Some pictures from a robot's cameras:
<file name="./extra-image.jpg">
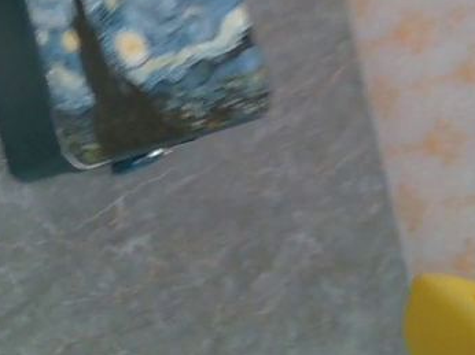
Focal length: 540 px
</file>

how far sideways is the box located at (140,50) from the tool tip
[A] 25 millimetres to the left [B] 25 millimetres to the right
A
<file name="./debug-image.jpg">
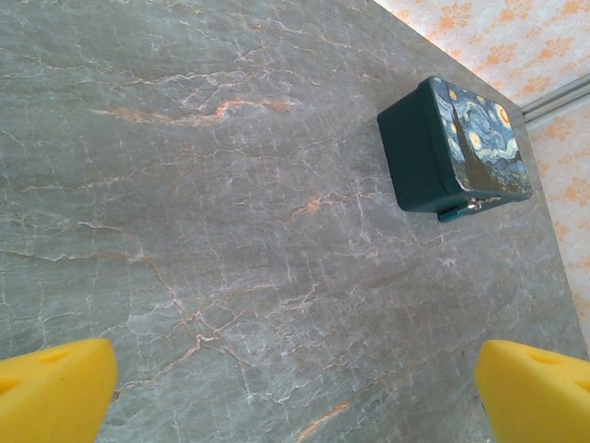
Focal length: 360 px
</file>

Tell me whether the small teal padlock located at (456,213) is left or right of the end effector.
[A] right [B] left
A
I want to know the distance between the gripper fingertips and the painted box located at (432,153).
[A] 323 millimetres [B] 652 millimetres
A
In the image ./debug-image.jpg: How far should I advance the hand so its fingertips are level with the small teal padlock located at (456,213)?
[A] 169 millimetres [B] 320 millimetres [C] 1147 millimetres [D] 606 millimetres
B
